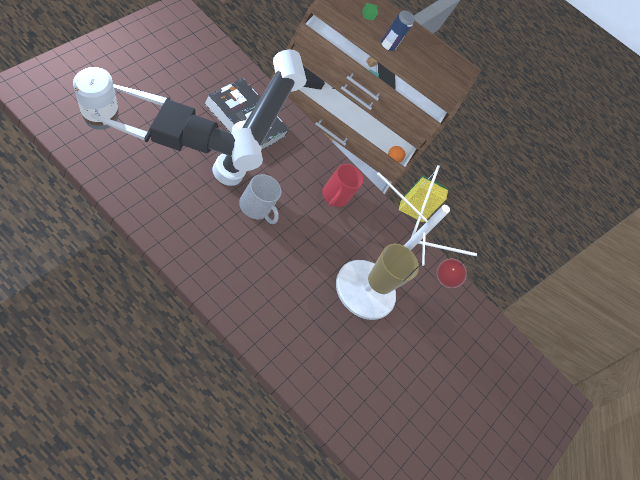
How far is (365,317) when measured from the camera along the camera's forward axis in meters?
1.98

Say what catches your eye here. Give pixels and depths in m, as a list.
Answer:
- sponge [419, 196]: 1.992 m
- jar [96, 96]: 1.642 m

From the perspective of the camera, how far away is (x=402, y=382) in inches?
76.57

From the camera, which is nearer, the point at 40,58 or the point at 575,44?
the point at 40,58

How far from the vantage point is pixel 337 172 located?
2.07 meters

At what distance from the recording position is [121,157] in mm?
1942

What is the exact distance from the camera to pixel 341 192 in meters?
2.06

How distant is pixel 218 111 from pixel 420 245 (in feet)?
2.02

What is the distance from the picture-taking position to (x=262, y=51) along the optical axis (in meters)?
3.61

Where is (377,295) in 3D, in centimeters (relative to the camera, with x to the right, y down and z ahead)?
(13.8, 13.3, 202.4)

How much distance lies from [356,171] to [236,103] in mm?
347

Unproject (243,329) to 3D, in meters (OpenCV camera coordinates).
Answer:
(-0.167, 0.196, 1.845)

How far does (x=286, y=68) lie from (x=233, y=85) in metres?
0.46

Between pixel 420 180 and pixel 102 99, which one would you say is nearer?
pixel 102 99

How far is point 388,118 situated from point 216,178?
1.28 m

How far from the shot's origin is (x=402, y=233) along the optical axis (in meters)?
2.18

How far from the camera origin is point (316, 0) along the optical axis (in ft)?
9.91
